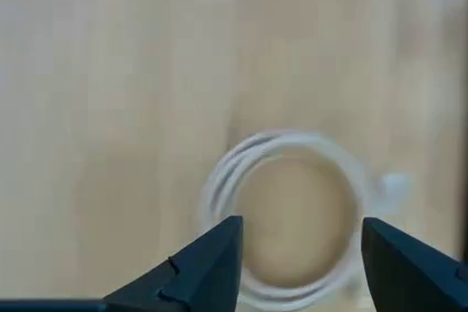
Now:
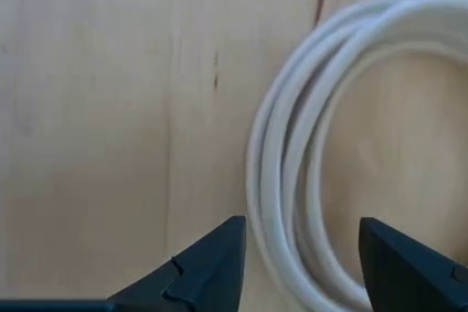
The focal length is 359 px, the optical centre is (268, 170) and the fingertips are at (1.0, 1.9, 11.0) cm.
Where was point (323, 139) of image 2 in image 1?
[236, 202]
